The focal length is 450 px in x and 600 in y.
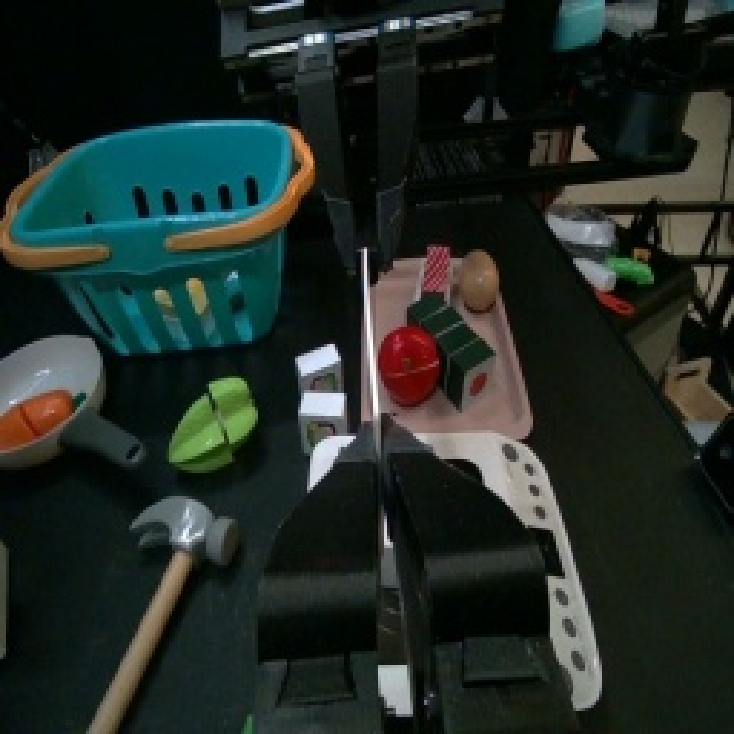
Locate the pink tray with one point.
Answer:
(511, 405)

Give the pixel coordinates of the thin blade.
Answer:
(368, 345)

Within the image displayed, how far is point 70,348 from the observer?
464 mm
